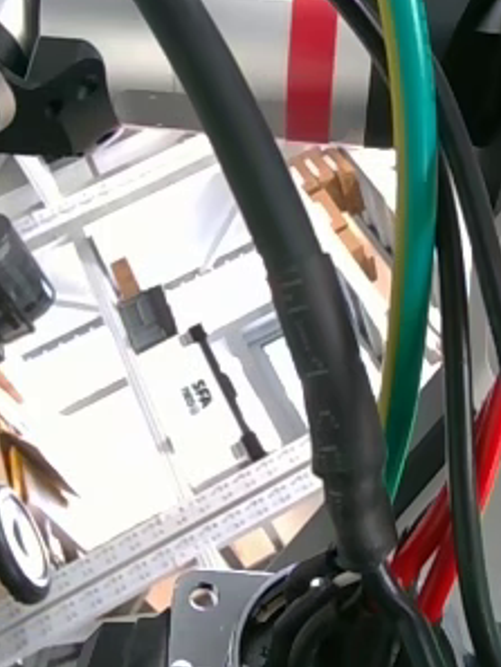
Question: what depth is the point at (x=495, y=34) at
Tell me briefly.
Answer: Close to 0.357 metres.

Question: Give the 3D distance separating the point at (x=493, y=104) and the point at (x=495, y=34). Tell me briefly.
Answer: It's about 0.031 metres.

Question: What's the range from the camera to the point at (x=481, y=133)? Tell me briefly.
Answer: Maybe 0.386 metres.

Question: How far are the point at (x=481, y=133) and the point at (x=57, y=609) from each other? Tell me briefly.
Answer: They're about 2.057 metres apart.

